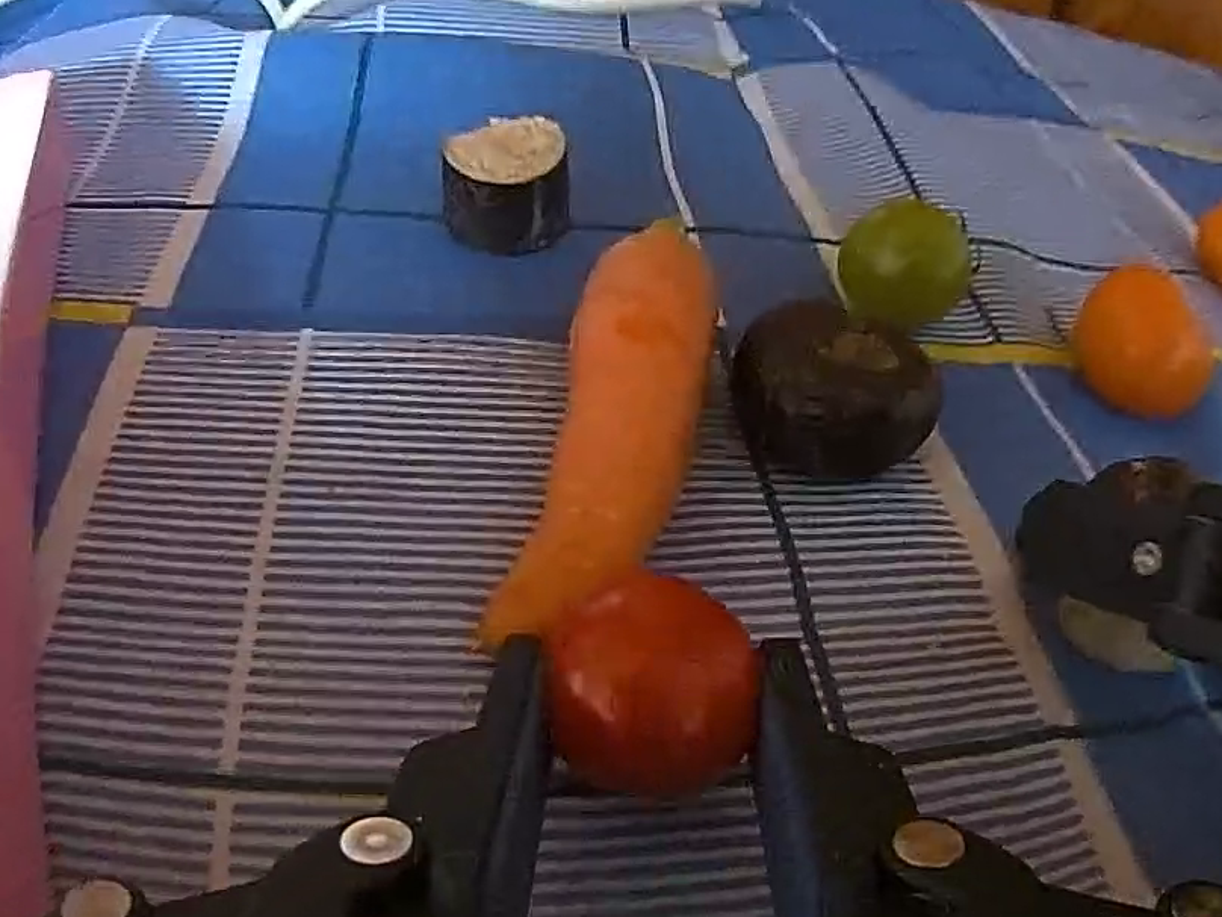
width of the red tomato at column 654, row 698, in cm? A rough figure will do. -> around 3 cm
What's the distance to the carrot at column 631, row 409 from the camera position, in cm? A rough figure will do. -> around 16 cm
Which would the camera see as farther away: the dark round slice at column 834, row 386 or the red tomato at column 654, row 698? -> the dark round slice
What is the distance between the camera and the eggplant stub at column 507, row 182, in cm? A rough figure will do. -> around 21 cm
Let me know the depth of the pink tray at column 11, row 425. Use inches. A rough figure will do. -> around 5 in
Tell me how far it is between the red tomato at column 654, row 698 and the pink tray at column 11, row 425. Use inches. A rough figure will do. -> around 4 in
